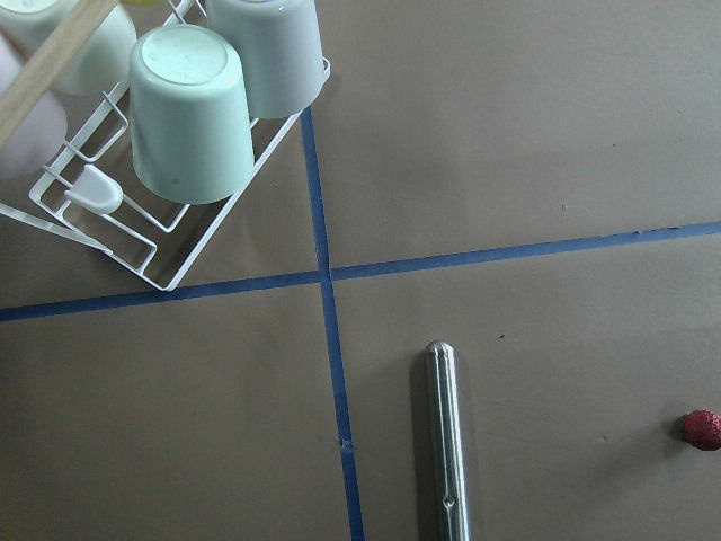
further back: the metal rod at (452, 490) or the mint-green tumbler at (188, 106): the metal rod
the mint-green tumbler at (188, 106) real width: 2.5 in
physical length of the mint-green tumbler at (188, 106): 3.9 in
